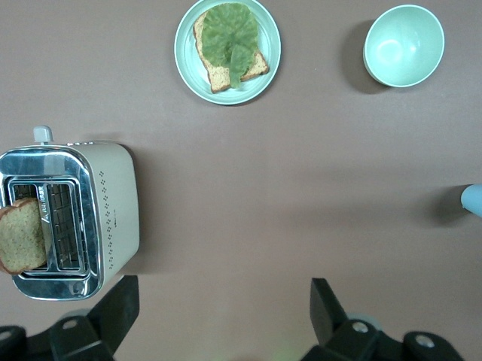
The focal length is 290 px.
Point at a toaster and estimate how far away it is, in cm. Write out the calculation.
Position in the image: (80, 182)
Edges: (65, 144), (74, 299)
Size in the image = √((74 - 65)² + (299 - 144)²) = 155 px
Real size ≈ 25.0 cm
Depth = focal length × real size / size in the image = 290 × 25.0 / 155 = 46.8 cm
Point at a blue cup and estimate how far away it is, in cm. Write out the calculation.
Position in the image: (471, 198)
Edges: (471, 185), (471, 212)
Size in the image = 212 - 185 = 27 px
Real size ≈ 5.5 cm
Depth = focal length × real size / size in the image = 290 × 5.5 / 27 = 59.1 cm
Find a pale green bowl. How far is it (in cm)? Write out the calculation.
Position in the image: (405, 40)
Edges: (367, 33), (440, 58)
Size in the image = √((440 - 367)² + (58 - 33)²) = 77 px
Real size ≈ 13.4 cm
Depth = focal length × real size / size in the image = 290 × 13.4 / 77 = 50.5 cm
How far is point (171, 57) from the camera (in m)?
0.57
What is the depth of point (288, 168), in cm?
59.8
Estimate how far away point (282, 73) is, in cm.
56.7
